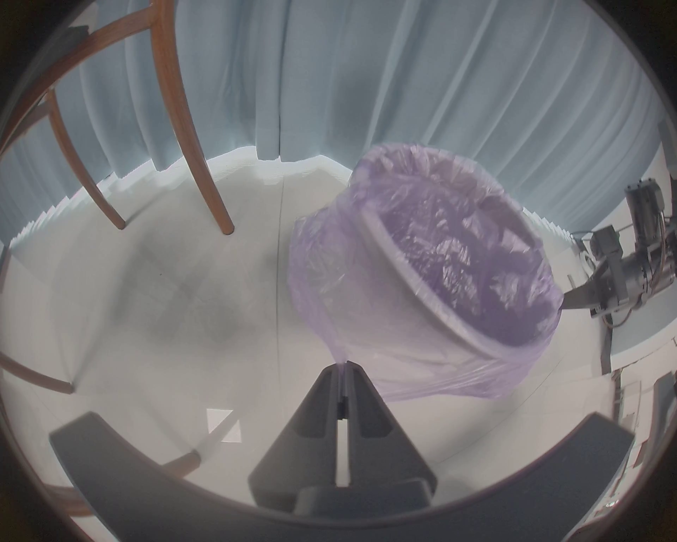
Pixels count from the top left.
The spot at pixel (232,387) has a depth from the camera of 8.9 inches.
The z-distance from the camera to the spot at pixel (261,199) is 16.2 inches.
From the viewpoint of this photo, the spot at pixel (218,380) is 8.9 inches away.
From the spot at pixel (302,379) to the spot at pixel (187,221) it is 16.4 inches.
